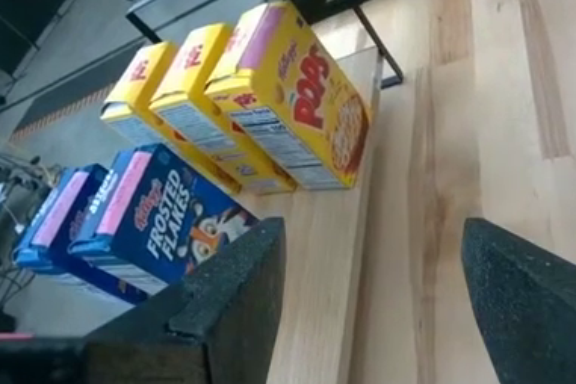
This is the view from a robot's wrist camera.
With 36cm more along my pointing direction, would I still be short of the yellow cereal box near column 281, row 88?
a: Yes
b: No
b
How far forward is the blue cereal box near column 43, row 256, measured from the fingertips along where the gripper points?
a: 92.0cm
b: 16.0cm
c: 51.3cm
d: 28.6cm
b
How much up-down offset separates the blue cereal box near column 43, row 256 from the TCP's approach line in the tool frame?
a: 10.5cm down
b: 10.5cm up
a
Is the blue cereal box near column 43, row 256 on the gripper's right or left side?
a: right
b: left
b
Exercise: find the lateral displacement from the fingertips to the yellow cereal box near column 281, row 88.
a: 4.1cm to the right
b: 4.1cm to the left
b
